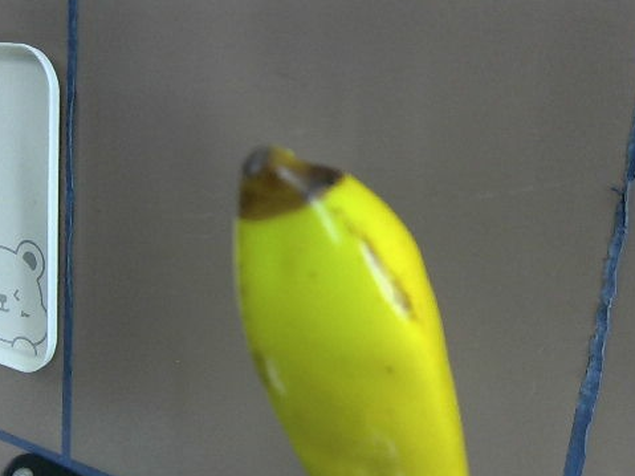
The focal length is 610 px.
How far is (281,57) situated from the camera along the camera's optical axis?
0.40 meters

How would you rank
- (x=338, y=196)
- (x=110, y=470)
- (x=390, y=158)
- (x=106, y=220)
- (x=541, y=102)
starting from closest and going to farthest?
(x=338, y=196), (x=541, y=102), (x=390, y=158), (x=106, y=220), (x=110, y=470)

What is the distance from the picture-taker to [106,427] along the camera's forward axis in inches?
20.23

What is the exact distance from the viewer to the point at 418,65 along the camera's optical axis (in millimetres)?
359

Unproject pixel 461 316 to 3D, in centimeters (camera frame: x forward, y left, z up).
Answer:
(36.5, -8.7, -4.7)

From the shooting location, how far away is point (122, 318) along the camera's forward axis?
1.612ft

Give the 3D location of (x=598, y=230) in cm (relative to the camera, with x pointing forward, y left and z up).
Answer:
(32.4, -15.2, 0.4)

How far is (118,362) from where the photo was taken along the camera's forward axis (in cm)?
49.9

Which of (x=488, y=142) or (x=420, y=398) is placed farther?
(x=488, y=142)

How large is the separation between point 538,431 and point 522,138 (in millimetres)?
171

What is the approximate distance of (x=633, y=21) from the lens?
1.002ft

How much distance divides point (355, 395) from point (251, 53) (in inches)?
13.30

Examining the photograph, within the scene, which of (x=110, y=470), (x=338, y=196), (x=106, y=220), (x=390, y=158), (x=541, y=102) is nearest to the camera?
(x=338, y=196)

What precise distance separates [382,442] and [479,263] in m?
0.26

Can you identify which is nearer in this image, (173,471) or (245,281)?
(245,281)

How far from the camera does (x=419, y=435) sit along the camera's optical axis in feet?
0.37

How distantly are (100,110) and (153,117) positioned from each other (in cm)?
5.1

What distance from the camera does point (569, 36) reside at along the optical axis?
320mm

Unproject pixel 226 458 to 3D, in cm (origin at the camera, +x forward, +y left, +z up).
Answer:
(46.1, 6.8, -16.5)

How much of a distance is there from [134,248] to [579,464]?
1.125 ft

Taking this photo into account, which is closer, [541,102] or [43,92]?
[541,102]

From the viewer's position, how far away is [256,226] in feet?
0.34

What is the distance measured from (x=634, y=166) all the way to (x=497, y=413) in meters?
0.16
